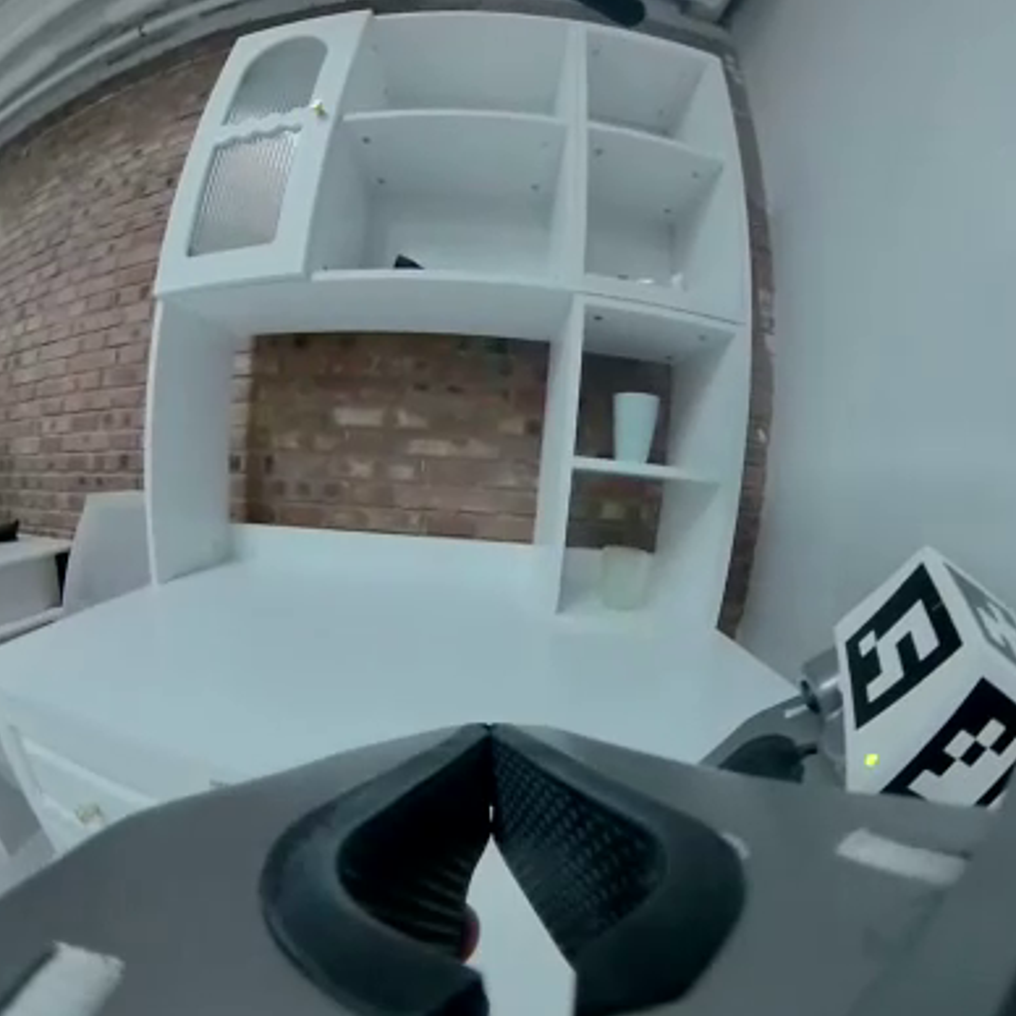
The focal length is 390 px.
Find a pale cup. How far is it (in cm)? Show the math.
Pixel: (635, 425)
Edge pixels: (636, 394), (636, 462)
Span in pixels = 462 - 394 = 68 px
Actual span ≈ 11.9 cm
Depth = focal length · actual span / span in pixels = 390 · 11.9 / 68 = 68.2 cm
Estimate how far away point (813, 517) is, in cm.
77.3
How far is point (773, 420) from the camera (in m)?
0.901
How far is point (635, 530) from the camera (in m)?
0.938
